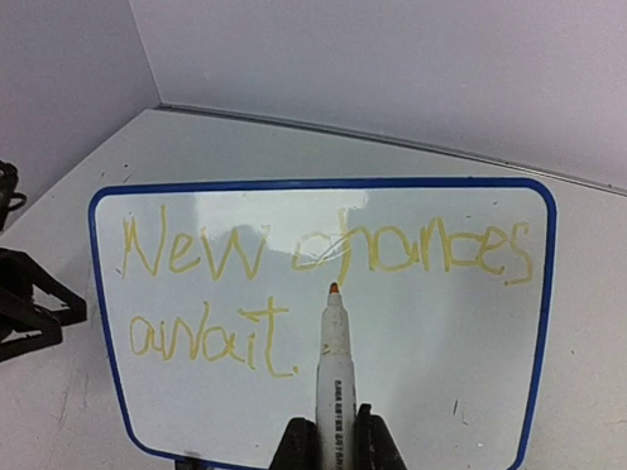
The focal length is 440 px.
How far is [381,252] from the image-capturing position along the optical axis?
24.2cm

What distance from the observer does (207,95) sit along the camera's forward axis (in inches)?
30.88

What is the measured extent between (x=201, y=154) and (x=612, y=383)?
613mm

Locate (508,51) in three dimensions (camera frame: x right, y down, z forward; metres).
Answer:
(0.236, -0.222, 0.459)

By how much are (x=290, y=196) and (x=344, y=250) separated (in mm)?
43

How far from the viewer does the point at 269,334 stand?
265 millimetres

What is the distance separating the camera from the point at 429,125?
595 mm

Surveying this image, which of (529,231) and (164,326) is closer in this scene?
(529,231)

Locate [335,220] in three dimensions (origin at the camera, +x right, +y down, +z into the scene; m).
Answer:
(0.012, -0.008, 0.243)

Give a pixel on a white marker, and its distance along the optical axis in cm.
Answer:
(334, 374), 9.9 cm

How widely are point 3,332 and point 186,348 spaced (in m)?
0.142

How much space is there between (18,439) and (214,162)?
1.501 ft

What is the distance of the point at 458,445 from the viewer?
0.834 feet

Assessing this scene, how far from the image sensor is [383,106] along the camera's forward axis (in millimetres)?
613

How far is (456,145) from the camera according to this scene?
0.593 metres

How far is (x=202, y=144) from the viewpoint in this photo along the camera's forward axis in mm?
675

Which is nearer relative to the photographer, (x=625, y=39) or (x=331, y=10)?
(x=625, y=39)

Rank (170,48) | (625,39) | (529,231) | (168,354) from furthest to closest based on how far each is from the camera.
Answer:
1. (170,48)
2. (625,39)
3. (168,354)
4. (529,231)
